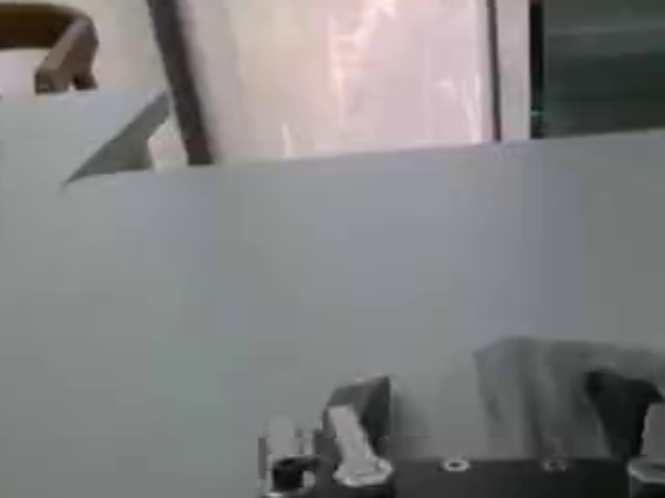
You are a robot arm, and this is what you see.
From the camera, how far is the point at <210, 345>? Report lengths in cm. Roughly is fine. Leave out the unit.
28
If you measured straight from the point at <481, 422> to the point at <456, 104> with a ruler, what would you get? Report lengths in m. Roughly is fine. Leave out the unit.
1.40
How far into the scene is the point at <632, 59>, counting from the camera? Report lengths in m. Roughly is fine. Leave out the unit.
1.20
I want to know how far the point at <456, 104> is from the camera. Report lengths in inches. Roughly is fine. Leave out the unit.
60
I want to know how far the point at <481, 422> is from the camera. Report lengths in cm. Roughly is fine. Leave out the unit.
21
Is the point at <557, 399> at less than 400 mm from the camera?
yep
